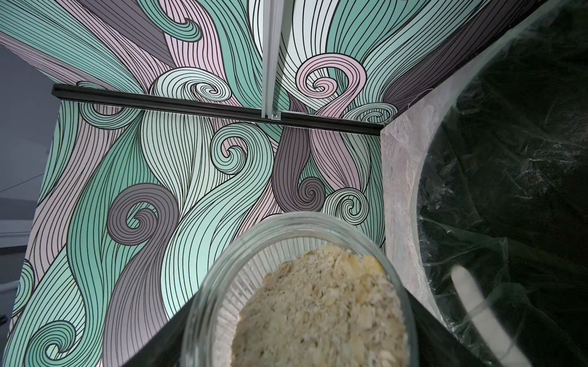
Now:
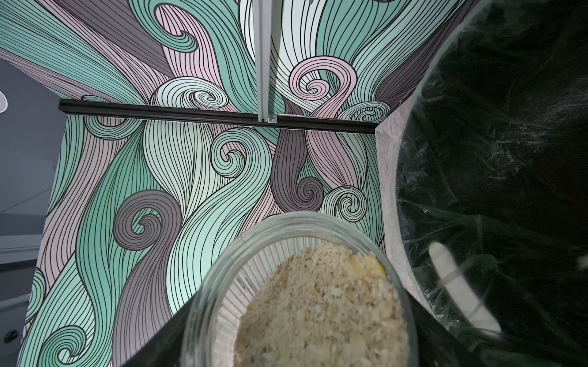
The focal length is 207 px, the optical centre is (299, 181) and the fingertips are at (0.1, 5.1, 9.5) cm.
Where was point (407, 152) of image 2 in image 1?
[433, 167]
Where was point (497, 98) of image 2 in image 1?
[536, 114]
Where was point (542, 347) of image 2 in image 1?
out of view
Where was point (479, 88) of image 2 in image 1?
[518, 102]
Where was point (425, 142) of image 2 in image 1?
[454, 158]
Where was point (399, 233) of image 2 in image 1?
[415, 250]
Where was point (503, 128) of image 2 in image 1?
[536, 145]
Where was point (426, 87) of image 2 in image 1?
[462, 98]
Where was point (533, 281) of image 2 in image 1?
[563, 314]
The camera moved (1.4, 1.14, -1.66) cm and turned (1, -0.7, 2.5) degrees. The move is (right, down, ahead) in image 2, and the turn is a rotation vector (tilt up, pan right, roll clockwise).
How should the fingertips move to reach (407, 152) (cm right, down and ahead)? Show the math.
Same point in image 1: (433, 167)
Lens distortion: small
Without the rotation = (433, 167) rotated by (-1, 0.7, -2.5) degrees = (436, 165)
Shift in x = 436 − 407 = 29 px
Pixels from centre = 436 − 299 = 137 px
Depth = (focal length × move right − pixels from centre × move ahead) ÷ shift = (207 × 1.4 − 137 × (-1.66)) ÷ 29 = (289.8 − (-227.42)) ÷ 29 = 517.22 ÷ 29 = 17.8 cm
Right of the camera ≈ 9.3 cm
Down from the camera ≈ -2.3 cm
From the fingertips = (right, down, depth) − fingertips = (9.3, -2.3, 17.8) − (0.1, 5.1, 9.5) = (9.2, -7.4, 8.3) cm
Between the fingers? no
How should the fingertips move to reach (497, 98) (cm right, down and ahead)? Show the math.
Same point in image 1: (536, 114)
Lens distortion: small
Without the rotation = (536, 114) rotated by (-1, 0.7, -2.5) degrees = (537, 107)
Shift in x = 537 − 497 = 40 px
Pixels from centre = 537 − 299 = 238 px
Depth = (focal length × move right − pixels from centre × move ahead) ÷ shift = (207 × 1.4 − 238 × (-1.66)) ÷ 40 = (289.8 − (-395.08)) ÷ 40 = 684.88 ÷ 40 = 17.1 cm
Right of the camera ≈ 16.5 cm
Down from the camera ≈ -6.4 cm
From the fingertips = (right, down, depth) − fingertips = (16.5, -6.4, 17.1) − (0.1, 5.1, 9.5) = (16.4, -11.5, 7.6) cm
Between the fingers? no
